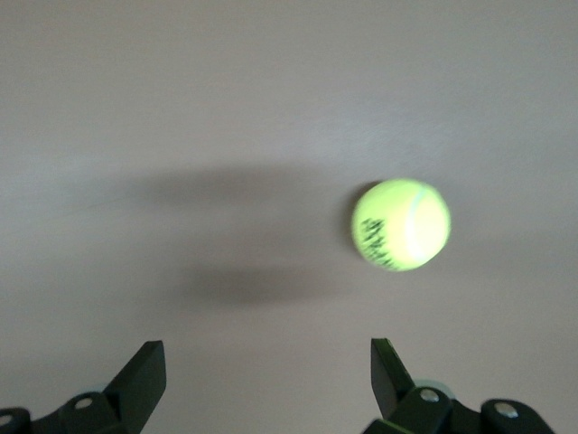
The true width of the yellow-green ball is 7.5 cm.
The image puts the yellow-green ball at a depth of 26.2 cm.
